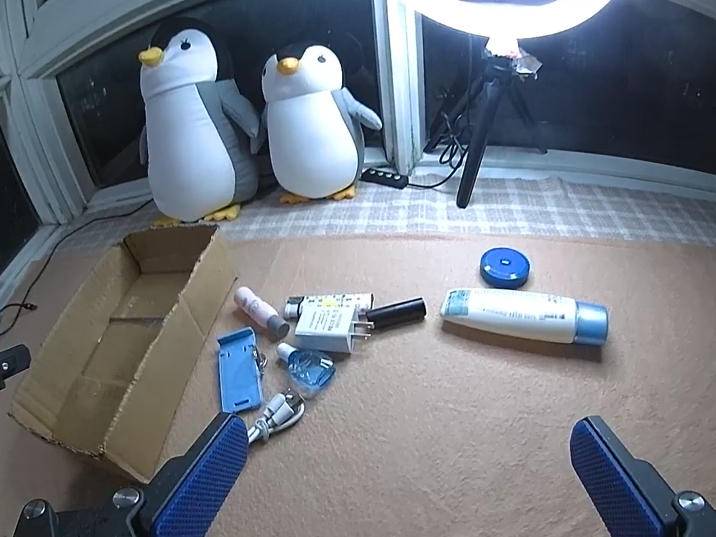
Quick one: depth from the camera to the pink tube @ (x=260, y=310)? 332 millimetres
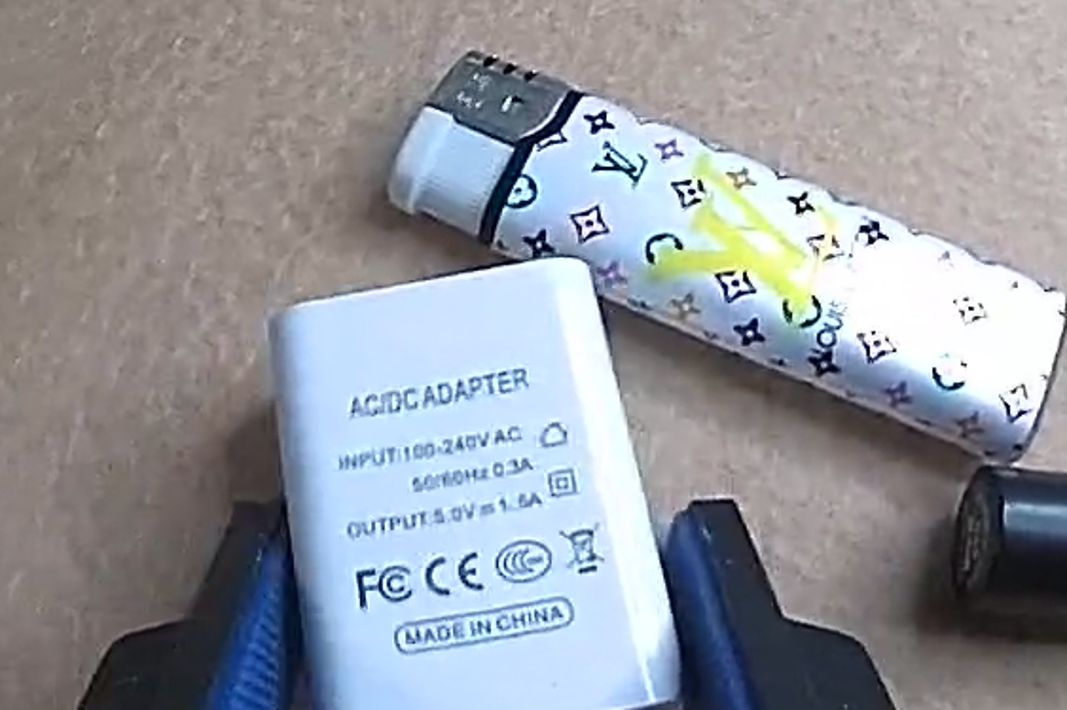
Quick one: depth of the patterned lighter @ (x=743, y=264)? 130 millimetres
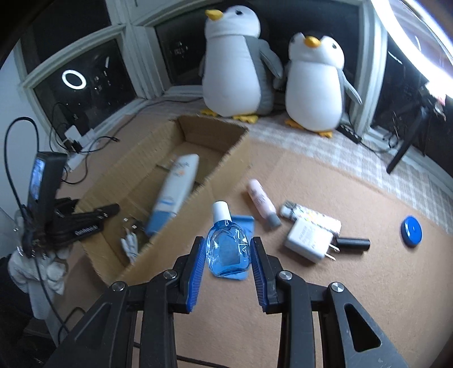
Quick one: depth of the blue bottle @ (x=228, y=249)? 111 millimetres
